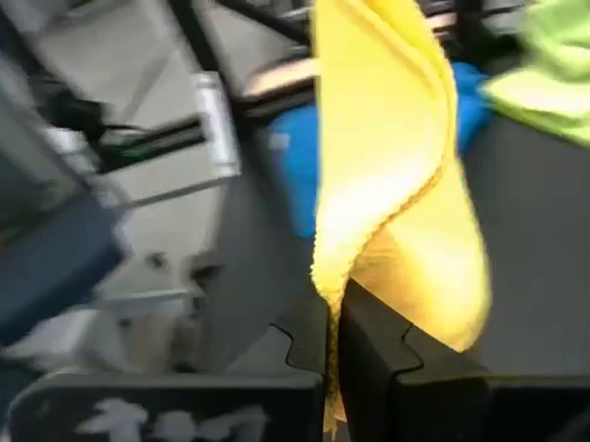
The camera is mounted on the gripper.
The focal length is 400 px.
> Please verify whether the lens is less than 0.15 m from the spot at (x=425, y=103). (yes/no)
Yes.
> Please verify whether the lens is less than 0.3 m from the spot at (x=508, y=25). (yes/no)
No.
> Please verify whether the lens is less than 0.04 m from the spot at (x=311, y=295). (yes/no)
No.
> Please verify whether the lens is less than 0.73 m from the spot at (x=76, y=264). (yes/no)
No.
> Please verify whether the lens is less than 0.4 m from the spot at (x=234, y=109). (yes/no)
No.
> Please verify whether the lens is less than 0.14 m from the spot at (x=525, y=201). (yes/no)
No.
